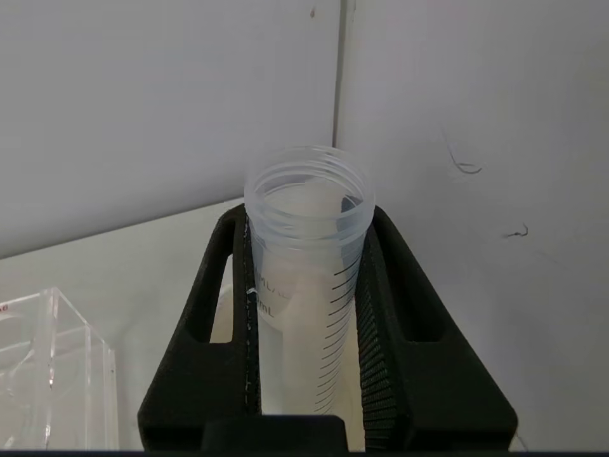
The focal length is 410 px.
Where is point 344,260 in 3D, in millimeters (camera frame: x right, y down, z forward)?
(10, 8, 109)

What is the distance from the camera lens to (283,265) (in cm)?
10.9

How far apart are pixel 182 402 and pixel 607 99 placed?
0.137 m

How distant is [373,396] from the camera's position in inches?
3.35

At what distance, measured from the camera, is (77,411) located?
0.619 feet

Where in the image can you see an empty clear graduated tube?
(306, 266)

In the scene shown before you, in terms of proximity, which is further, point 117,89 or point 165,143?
point 165,143

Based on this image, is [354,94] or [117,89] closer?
[117,89]

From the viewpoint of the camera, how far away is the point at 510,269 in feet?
0.601

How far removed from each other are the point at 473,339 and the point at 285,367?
13.7cm

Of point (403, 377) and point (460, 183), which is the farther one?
point (460, 183)

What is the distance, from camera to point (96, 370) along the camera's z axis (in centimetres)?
21.5

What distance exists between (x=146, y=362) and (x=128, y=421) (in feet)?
0.110

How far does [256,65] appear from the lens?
264mm

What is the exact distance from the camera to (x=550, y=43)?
0.136 meters

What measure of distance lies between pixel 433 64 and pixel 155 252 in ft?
0.686

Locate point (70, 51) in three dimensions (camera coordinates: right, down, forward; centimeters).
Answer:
(-12.9, -9.8, 21.7)

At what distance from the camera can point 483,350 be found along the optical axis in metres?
0.221
